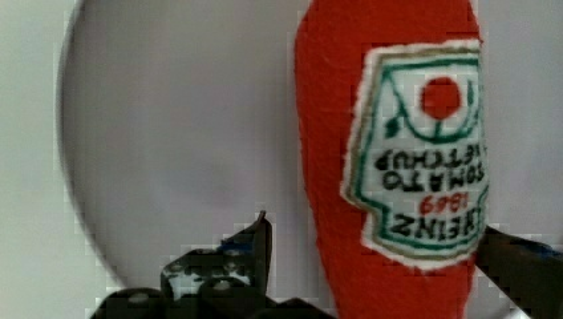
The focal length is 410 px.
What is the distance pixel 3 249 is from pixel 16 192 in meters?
0.024

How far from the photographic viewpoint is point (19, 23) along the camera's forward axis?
0.175 metres

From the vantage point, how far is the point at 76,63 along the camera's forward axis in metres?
0.167

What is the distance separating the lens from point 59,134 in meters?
0.174

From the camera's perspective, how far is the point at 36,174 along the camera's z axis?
174 mm

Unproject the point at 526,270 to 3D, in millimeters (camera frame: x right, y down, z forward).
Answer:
(76, 36, 130)

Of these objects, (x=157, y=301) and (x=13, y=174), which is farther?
(x=13, y=174)

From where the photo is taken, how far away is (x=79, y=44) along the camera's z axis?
6.56 inches

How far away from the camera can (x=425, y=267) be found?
0.140 metres

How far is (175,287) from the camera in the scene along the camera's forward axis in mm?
107

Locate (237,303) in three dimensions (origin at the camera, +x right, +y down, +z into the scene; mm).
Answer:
(-12, 34, 94)

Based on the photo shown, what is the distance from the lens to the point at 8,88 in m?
0.174

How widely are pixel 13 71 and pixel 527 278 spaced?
0.211m

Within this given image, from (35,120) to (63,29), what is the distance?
0.131 ft

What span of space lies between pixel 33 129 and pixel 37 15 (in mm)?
49

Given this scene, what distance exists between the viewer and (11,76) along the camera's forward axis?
0.174 m

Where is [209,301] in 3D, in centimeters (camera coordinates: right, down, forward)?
(-1.8, 3.4, 9.7)

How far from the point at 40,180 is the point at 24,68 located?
0.048m

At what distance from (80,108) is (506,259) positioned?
0.173m
